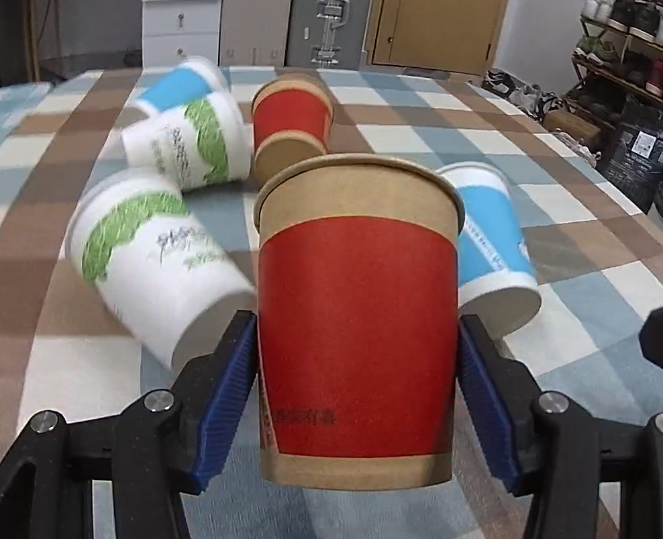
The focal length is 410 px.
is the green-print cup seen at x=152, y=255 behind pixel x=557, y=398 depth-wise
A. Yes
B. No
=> A
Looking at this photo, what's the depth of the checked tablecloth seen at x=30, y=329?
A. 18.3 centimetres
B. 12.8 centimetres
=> A
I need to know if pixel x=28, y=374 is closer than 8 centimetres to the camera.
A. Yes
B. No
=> B
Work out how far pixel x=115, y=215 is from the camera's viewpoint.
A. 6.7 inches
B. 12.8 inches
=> A
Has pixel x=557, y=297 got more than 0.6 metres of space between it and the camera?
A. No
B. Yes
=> A
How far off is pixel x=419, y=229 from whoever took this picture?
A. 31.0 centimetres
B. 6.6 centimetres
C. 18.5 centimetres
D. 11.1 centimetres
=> D
